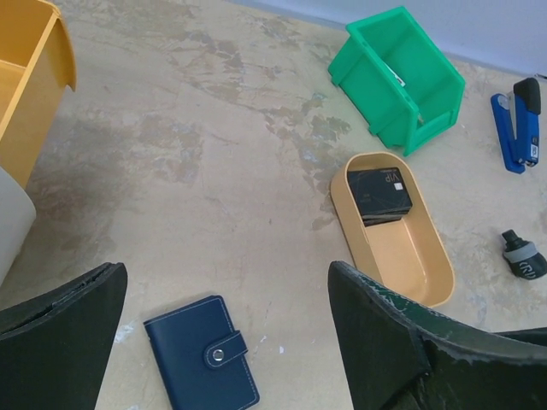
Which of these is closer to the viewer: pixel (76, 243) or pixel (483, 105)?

pixel (76, 243)

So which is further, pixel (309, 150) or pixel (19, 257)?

pixel (309, 150)

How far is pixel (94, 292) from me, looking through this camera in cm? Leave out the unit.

10.9

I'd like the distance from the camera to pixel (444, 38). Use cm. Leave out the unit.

66.0

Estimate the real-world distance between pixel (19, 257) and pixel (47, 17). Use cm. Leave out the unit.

20.7

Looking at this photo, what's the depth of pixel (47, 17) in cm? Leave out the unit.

22.9

